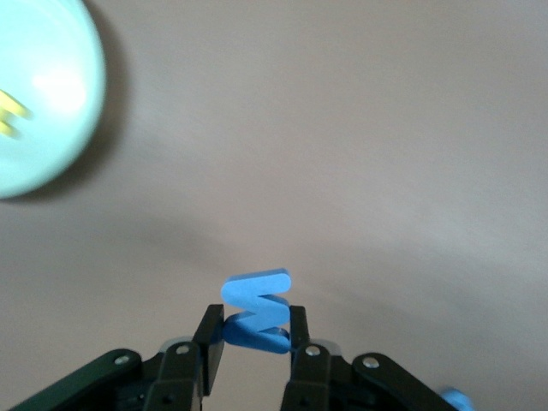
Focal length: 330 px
camera range to the spot at (x=438, y=261) (cm): 29.1
the spot at (x=61, y=221) vs the spot at (x=281, y=272) closest: spot at (x=281, y=272)
depth at the spot at (x=243, y=282) (cm): 13.9
sensor-to-spot at (x=492, y=44) distance (cm): 28.0
